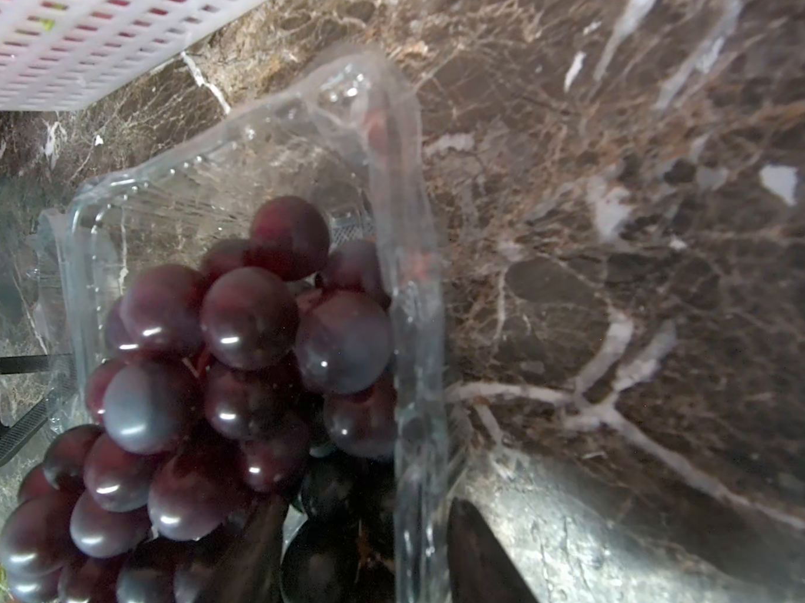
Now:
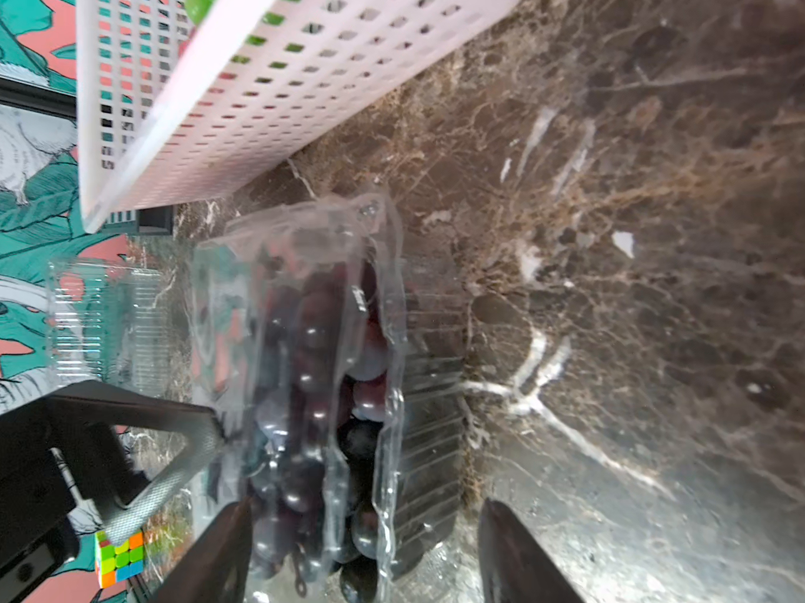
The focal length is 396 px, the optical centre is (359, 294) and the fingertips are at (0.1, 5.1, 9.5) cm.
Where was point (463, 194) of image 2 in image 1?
[496, 108]
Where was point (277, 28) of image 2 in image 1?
out of view
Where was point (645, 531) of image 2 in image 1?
[784, 590]
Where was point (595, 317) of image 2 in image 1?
[722, 293]
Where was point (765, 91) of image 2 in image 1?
out of view
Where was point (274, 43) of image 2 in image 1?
out of view
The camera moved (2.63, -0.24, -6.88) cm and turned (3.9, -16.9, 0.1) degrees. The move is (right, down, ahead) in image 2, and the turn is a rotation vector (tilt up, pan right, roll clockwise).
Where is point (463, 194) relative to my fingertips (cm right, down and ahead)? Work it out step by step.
Same point in image 1: (496, 108)
Lens distortion: small
Without the rotation = (496, 108) rotated by (-3.9, 16.9, -0.1) degrees = (639, 113)
Parallax in x = 639 - 463 = 176 px
Pixels from centre = 639 - 359 = 280 px
Depth = (focal length × move right - pixels from centre × move ahead) / parallax = (396 × 2.63 - 280 × (-6.88)) / 176 = (1041.48 - (-1926.4)) / 176 = 2967.88 / 176 = 16.9 cm
Right of the camera ≈ 4.4 cm
Down from the camera ≈ -4.0 cm
From the fingertips = (right, down, depth) - fingertips = (4.4, -4.0, 16.9) - (0.1, 5.1, 9.5) = (4.3, -9.1, 7.4) cm
Would the fingertips close on that exact spot? no
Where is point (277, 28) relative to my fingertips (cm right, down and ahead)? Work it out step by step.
Same point in image 1: out of view, so can't triangulate
Depth ≈ 11.8 cm
Right of the camera ≈ -2.4 cm
Down from the camera ≈ -7.4 cm
From the fingertips = (right, down, depth) - fingertips = (-2.4, -7.4, 11.8) - (0.1, 5.1, 9.5) = (-2.5, -12.5, 2.3) cm
Would the fingertips close on that exact spot? no
